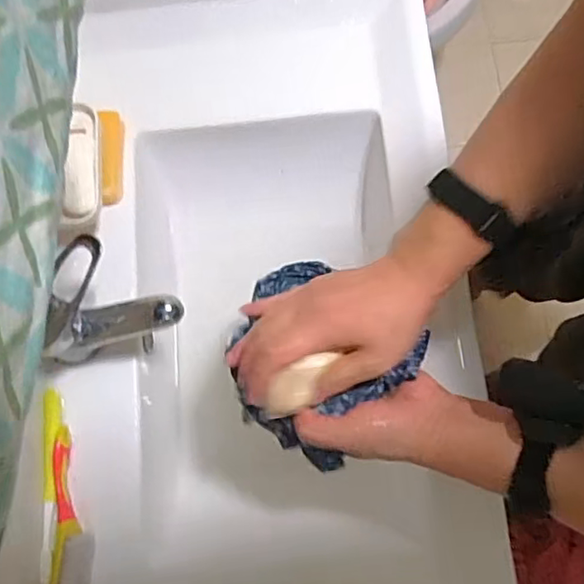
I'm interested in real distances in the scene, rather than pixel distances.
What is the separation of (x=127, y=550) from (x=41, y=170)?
0.506 metres

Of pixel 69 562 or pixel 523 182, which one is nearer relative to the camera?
pixel 523 182

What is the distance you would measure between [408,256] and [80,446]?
0.447 meters

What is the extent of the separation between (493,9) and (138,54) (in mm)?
1292

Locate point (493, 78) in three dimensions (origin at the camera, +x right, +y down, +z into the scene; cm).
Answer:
(58.0, -61.3, 167.0)

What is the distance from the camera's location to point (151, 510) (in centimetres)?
65.8

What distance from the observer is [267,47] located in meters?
0.719

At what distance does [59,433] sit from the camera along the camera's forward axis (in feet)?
1.933

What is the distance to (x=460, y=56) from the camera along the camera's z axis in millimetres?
1638

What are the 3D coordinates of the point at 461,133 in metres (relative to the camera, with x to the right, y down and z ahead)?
(0.502, -0.470, 1.722)

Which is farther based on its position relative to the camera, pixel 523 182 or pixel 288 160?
pixel 288 160

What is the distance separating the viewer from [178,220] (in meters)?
0.730

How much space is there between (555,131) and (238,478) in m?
0.504

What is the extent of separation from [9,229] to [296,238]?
548 millimetres

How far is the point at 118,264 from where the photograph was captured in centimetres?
71.5

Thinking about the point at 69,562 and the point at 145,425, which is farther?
the point at 145,425

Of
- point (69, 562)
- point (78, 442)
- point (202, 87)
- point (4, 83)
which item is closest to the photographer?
point (4, 83)

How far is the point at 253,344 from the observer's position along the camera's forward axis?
0.454m

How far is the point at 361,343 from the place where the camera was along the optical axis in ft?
1.437

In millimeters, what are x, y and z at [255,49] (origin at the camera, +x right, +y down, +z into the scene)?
(-45, -300, 719)

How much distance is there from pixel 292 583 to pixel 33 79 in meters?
0.564

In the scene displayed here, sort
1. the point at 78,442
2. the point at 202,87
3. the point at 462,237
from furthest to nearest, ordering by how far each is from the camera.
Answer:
the point at 202,87 → the point at 78,442 → the point at 462,237

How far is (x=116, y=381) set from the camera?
0.709m
